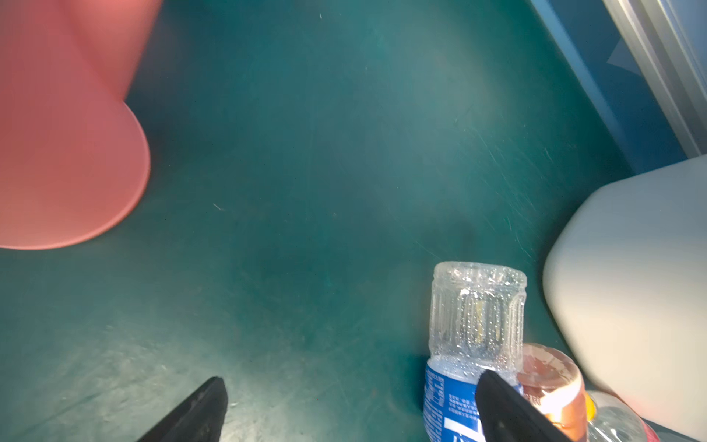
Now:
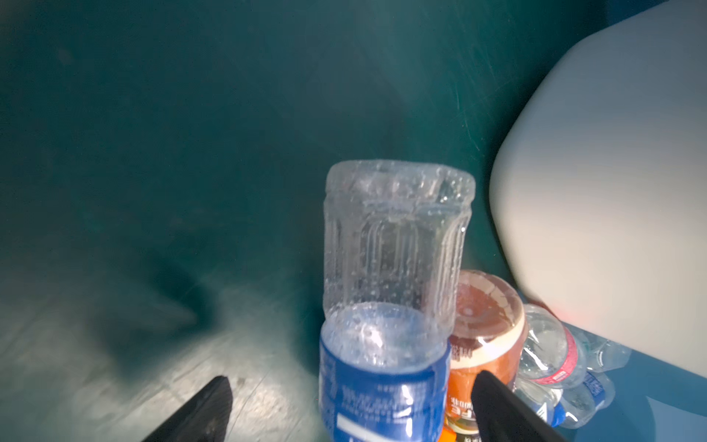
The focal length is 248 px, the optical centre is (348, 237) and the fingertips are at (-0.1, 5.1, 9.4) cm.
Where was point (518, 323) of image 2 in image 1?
[575, 381]
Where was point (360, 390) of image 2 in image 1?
[462, 397]
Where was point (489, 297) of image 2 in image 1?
[550, 364]
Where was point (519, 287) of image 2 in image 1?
[586, 374]
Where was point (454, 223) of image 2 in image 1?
[515, 297]
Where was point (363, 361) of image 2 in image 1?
[463, 377]
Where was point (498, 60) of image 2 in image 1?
[537, 200]
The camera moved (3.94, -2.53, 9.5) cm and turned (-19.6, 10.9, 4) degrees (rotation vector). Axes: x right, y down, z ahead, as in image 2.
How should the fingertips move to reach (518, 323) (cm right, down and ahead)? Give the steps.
Same point in image 1: (575, 381)
Lens distortion: small, but non-square pixels can throw off triangulation
Depth by eye ≈ 13.0 cm
Right of the camera ≈ 8.9 cm
Down from the camera ≈ 4.2 cm
Offset = (right, down, depth) − fingertips = (8.9, 4.2, 13.0) − (-0.1, 5.1, 9.4) = (9.0, -0.9, 3.6) cm
Between the fingers? no
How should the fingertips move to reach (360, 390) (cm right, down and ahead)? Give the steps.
Same point in image 1: (462, 397)
Lens distortion: small
With the camera's turn undone = (462, 397) rotated by (19.6, -10.9, -4) degrees = (404, 284)
Parallax in y = 284 − 390 = -106 px
Pixels from centre = 284 − 237 = 47 px
Depth = (focal length × move down − pixels from centre × move ahead) / parallax = (248 × (-2.53) − 47 × 9.5) / (-106) = (-627.44 − 446.5) / (-106) = -1073.94 / (-106) = 10.1 cm
Right of the camera ≈ 0.5 cm
Down from the camera ≈ 5.8 cm
Offset = (right, down, depth) − fingertips = (0.5, 5.8, 10.1) − (-0.1, 5.1, 9.4) = (0.6, 0.7, 0.7) cm
Between the fingers? yes
